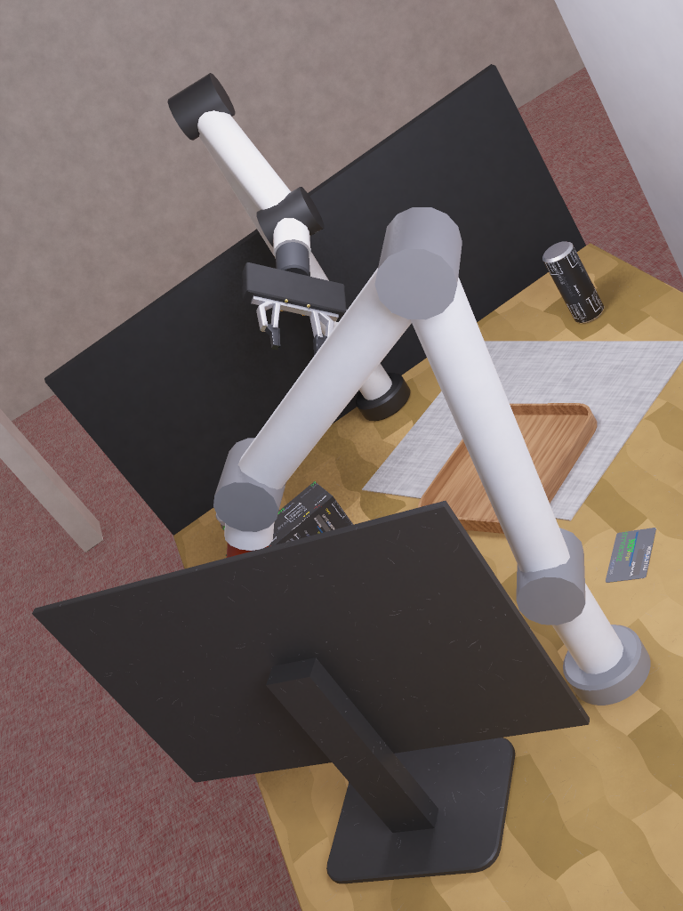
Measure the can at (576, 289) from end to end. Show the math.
Real size ≈ 14.1 cm
Opposite edges: (553, 244), (592, 320)
Size in pixels = √((592 − 553)² + (320 − 244)²) = 85 px
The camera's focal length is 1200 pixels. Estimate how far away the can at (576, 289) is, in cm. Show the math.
Depth = focal length × real size ÷ size in pixels = 1200 × 14.1 ÷ 85 = 199.1 cm
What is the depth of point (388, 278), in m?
1.05
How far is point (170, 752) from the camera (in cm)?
141.4
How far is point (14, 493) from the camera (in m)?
4.67
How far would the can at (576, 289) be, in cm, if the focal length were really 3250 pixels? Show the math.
Depth = focal length × real size ÷ size in pixels = 3250 × 14.1 ÷ 85 = 539.1 cm
